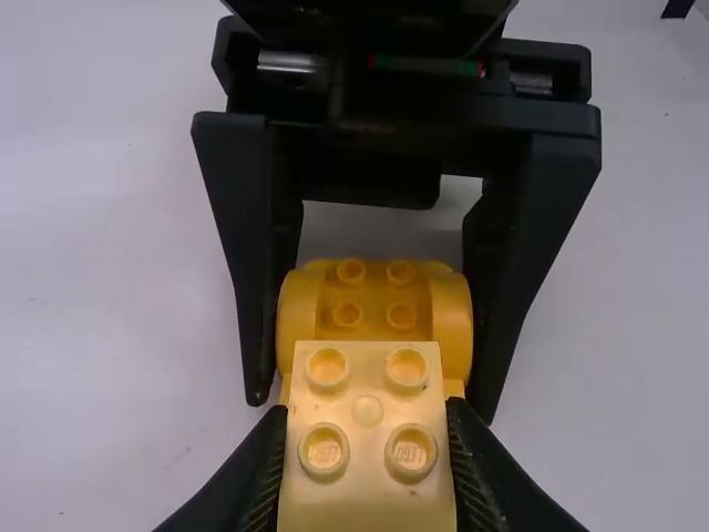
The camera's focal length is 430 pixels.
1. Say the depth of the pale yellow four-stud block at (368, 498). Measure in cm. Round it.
8
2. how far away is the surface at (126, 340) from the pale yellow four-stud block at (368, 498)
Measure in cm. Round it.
11
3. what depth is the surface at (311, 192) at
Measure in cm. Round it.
14
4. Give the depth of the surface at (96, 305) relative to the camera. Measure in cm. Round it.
16
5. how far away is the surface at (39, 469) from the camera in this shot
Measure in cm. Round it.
13
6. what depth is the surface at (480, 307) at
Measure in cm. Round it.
12
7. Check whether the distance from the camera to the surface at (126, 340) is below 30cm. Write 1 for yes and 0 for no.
1
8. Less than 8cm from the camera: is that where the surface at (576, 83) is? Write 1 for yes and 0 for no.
0
